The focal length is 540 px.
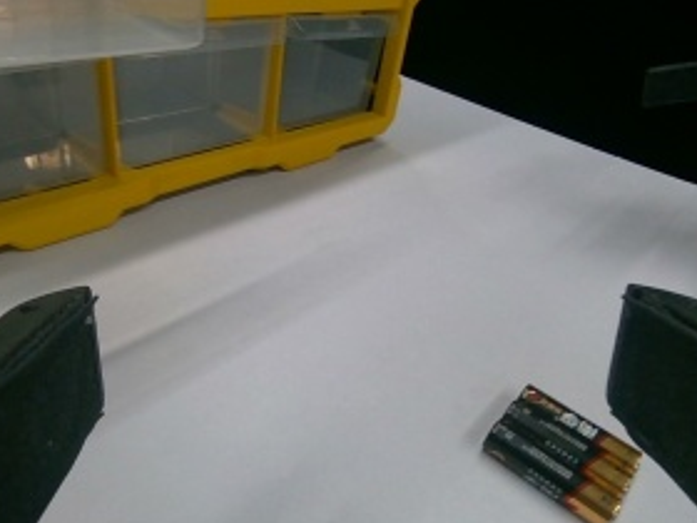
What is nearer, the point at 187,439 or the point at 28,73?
the point at 187,439

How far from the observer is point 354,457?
0.683ft

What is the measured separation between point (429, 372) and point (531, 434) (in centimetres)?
5.1

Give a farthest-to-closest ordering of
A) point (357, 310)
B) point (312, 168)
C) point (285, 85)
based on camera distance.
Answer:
1. point (312, 168)
2. point (285, 85)
3. point (357, 310)

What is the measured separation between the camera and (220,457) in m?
0.20

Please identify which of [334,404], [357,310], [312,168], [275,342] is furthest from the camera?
[312,168]

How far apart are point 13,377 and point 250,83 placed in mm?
318

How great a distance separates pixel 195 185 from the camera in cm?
35.7

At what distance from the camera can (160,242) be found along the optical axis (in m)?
0.30

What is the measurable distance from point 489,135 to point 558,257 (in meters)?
0.21

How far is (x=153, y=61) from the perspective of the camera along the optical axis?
0.946 feet

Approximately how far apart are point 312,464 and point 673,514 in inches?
5.58

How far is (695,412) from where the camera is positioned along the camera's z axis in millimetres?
80

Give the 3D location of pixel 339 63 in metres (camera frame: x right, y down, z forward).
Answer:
(-0.008, -0.149, 0.412)

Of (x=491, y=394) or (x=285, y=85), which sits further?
(x=285, y=85)

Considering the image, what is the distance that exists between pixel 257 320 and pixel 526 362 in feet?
0.44

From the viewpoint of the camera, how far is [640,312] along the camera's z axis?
0.09 metres

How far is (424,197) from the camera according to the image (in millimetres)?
406

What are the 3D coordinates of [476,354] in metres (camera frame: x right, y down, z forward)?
(0.062, 0.046, 0.272)

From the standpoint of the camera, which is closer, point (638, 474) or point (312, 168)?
point (638, 474)

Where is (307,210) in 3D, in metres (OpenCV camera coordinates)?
(-0.028, -0.034, 0.358)

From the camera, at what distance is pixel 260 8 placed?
32.0 centimetres

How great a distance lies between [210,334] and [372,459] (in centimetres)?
9.3
